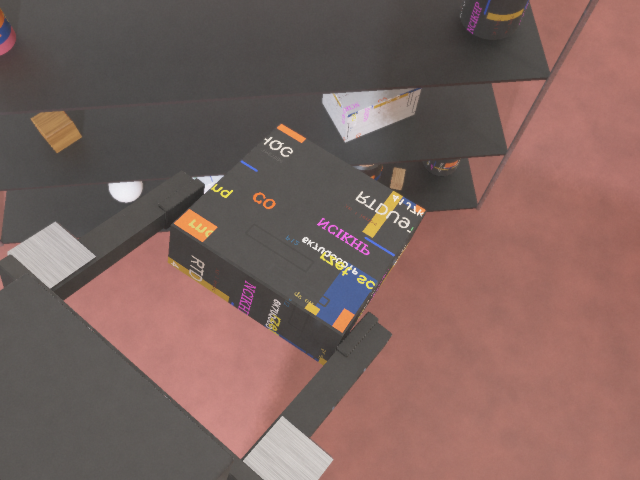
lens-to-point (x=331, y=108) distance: 0.963 m
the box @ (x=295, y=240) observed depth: 0.252 m
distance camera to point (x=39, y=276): 0.225 m
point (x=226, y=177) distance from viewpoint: 0.264 m
